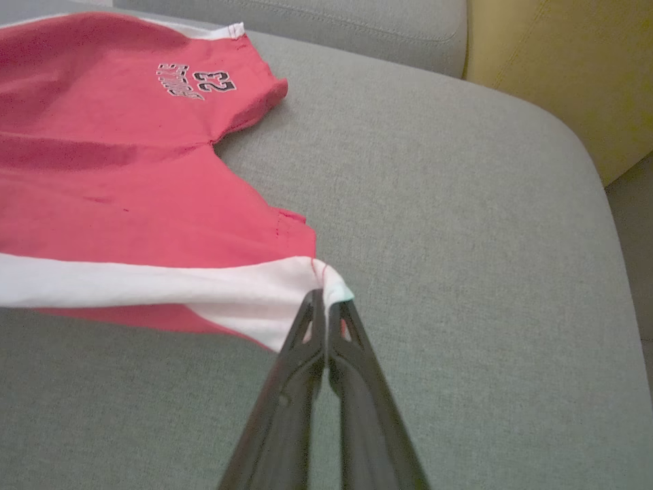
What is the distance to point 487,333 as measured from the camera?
25.1cm

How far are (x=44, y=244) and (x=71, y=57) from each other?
188mm

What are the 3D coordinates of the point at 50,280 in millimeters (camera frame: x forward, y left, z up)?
(166, 141, -18)

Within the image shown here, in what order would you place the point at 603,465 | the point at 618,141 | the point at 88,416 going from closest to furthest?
the point at 88,416, the point at 603,465, the point at 618,141

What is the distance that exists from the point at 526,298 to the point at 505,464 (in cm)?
12.8

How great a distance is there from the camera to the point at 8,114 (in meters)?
0.24

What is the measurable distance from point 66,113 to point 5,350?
178mm

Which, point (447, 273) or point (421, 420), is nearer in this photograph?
point (421, 420)

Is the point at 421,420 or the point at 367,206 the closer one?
the point at 421,420

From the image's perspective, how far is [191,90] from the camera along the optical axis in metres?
0.30

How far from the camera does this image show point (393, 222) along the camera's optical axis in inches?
11.30

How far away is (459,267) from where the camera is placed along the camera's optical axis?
0.902ft

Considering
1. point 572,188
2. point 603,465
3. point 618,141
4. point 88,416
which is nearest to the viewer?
point 88,416

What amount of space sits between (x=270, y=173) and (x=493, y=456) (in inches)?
10.62

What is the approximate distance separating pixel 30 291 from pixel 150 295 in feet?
0.22

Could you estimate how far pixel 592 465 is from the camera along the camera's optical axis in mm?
218

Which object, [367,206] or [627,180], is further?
[627,180]

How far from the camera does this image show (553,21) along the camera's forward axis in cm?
41.3

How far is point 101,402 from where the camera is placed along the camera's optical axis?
7.72 inches

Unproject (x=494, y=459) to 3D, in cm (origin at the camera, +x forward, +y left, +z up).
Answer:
(21.0, -11.2, -14.3)

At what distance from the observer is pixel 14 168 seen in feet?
0.72

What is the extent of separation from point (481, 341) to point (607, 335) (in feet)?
0.40

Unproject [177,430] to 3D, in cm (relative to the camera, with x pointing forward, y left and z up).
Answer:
(19.6, 9.2, -11.5)
